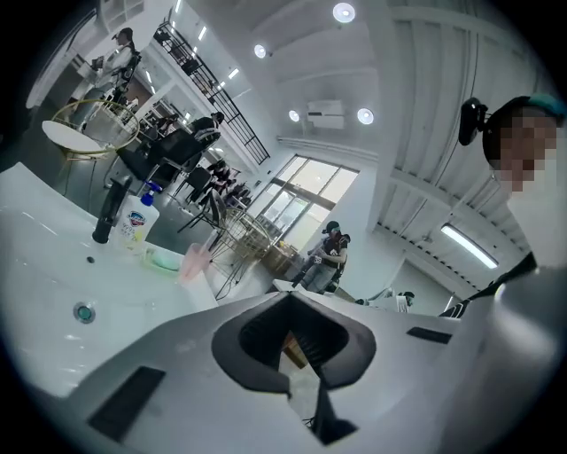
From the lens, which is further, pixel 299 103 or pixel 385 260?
pixel 299 103

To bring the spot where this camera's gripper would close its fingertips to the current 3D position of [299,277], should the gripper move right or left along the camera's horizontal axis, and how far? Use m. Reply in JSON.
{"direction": "right", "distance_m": 0.117}

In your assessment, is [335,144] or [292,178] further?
[292,178]

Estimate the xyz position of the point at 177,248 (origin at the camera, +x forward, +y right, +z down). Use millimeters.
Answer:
(1128, -1087, 220)

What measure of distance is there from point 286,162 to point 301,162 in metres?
0.702

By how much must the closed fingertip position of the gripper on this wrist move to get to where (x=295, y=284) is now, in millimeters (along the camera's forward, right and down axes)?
(1080, 82, 481)

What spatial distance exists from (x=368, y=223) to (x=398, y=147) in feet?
7.173

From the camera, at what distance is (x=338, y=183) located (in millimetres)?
4566

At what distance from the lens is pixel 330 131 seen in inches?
180.81

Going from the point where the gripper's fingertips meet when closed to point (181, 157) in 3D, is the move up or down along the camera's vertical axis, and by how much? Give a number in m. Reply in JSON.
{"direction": "up", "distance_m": 0.754}

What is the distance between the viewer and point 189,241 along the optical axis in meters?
1.405

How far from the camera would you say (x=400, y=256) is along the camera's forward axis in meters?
2.619

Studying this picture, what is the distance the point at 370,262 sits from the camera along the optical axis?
9.461 feet

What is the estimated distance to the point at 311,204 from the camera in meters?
4.634

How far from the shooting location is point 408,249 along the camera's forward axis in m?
2.573

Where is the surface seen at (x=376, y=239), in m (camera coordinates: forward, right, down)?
(3.030, 2.319, 0.331)

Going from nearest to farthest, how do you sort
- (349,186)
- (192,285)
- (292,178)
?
(192,285)
(349,186)
(292,178)

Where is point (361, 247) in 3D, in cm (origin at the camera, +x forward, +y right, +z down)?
(311.7, 190.1, 53.1)

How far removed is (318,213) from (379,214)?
2096 mm

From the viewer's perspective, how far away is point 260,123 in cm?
511.2

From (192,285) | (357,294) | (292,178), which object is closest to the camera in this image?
(192,285)

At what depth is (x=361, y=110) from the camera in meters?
2.771

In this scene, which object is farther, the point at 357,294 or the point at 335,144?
the point at 335,144

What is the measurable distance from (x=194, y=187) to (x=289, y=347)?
2.945 meters

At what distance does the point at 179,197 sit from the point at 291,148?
222.76 inches

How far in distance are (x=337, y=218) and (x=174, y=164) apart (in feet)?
12.356

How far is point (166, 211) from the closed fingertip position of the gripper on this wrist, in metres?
2.134
